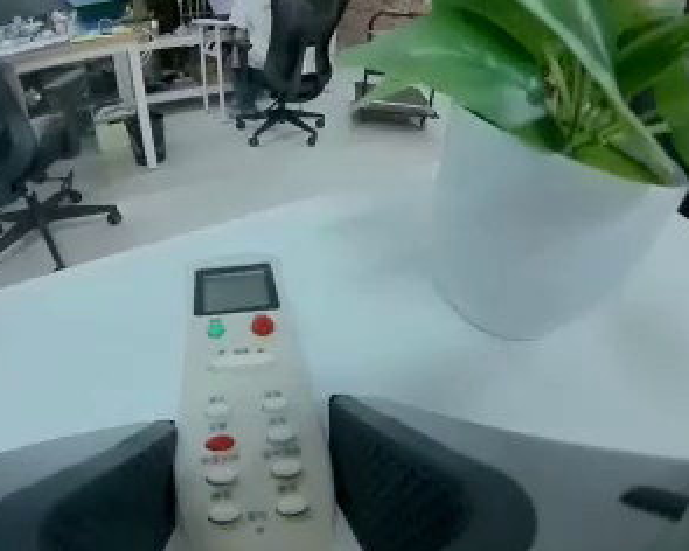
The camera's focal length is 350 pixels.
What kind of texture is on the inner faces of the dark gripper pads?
A fine raised grid-like texture
Tell me how far into the scene the white pot at (552, 236) sits, measured from the camera.
~11.9 cm.
Let me know the depth of the point at (171, 349).
~12.5 cm.
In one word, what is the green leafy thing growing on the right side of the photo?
Plant
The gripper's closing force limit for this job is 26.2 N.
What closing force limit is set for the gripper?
26.2 N
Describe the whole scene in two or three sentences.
A pale remote control with a small screen sits between two dark gripper fingers at a white tabletop. A green leafy plant in a white pot stands to the right. Behind the table is a room with a light floor, dark office chairs and a cluttered desk.
